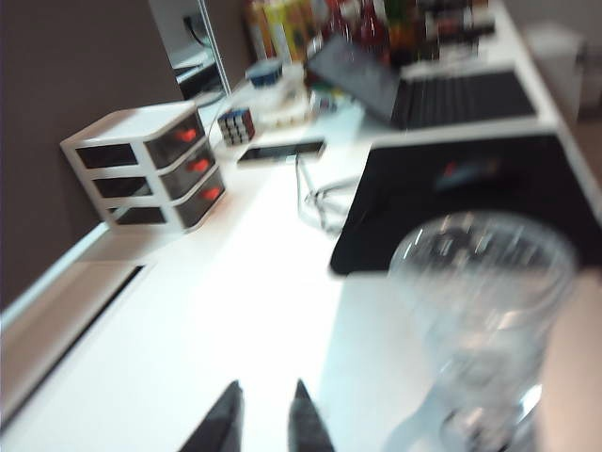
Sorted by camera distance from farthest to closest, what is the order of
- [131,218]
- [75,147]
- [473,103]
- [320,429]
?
[473,103], [131,218], [75,147], [320,429]

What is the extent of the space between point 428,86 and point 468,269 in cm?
78.1

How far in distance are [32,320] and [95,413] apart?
21.5cm

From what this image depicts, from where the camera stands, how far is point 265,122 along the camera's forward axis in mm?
925

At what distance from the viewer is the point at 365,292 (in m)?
0.414

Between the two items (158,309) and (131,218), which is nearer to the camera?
(158,309)

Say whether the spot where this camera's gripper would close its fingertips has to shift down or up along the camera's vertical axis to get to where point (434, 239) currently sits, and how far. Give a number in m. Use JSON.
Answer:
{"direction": "up", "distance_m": 0.030}

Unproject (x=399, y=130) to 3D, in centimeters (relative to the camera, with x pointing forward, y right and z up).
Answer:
(77.4, 16.3, 17.5)

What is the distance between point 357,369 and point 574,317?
6.88 inches

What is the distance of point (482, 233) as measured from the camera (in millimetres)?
253

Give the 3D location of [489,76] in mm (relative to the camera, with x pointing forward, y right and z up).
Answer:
(891, 375, 312)

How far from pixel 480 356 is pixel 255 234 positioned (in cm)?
40.1

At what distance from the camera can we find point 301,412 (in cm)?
8.6

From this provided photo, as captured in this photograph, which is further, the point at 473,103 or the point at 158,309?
the point at 473,103

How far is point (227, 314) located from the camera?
46.4 cm

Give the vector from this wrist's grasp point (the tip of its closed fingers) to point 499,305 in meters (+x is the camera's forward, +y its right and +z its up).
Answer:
(0.112, 0.101, 0.000)

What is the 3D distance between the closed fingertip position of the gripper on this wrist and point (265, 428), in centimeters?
27.5

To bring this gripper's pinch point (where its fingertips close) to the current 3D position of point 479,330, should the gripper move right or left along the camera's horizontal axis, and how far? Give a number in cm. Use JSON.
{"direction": "right", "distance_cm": 9.3}

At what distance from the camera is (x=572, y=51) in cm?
149.1

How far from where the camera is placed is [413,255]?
0.823 feet

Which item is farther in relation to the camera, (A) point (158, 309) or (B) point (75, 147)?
(B) point (75, 147)

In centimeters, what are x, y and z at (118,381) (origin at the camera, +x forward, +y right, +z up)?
(41.8, -18.6, -15.1)

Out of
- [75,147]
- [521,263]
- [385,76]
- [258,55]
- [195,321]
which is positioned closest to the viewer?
[521,263]

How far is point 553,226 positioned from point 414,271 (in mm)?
296

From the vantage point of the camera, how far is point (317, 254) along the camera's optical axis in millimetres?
518

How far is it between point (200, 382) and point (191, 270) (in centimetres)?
18.6

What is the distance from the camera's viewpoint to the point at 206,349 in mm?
427
